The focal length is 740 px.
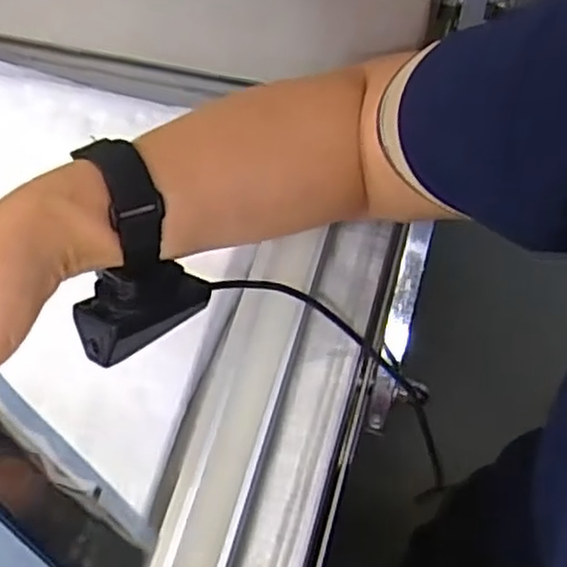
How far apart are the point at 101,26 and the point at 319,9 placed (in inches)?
6.48

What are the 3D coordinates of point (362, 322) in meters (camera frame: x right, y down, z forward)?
(0.052, 0.025, 0.487)

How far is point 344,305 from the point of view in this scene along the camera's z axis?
19.53 inches

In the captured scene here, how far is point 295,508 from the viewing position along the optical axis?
447mm

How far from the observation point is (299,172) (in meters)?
0.382

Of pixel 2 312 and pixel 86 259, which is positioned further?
pixel 86 259

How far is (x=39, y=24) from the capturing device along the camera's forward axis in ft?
1.730

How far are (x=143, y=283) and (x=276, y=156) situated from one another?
0.304 ft

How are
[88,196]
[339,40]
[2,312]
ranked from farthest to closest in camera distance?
[339,40], [88,196], [2,312]

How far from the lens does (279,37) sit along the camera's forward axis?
0.460 metres

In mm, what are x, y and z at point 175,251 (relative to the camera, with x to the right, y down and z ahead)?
(-56, -16, 379)

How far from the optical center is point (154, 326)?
0.379 meters

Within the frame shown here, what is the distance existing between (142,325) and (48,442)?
7.6 centimetres

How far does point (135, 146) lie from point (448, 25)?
0.776 ft

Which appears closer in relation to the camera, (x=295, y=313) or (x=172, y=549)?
(x=172, y=549)

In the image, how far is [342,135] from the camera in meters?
0.383

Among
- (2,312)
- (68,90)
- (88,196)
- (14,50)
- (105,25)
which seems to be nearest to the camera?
(2,312)

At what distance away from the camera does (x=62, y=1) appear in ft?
1.623

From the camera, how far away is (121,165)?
1.154ft

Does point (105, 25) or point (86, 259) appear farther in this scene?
point (105, 25)

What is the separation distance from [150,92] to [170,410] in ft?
0.907

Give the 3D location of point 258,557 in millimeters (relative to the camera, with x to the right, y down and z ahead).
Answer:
(-15, 161, 439)

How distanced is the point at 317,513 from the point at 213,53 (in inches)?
11.88
